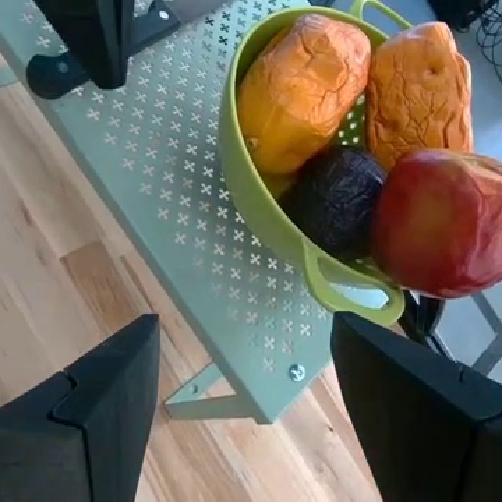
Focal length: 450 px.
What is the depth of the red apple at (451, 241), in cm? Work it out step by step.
Physical span ~ 5.7 cm
Endpoints: (440, 297), (469, 154)
Span in pixels = sqrt((469 - 440)**2 + (297 - 154)**2) = 146 px
Distance from the camera = focal length * physical span / span in pixels = 450 * 5.7 / 146 = 17.6 cm
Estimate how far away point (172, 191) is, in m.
0.247
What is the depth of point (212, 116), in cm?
27.7
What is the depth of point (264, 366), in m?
0.239
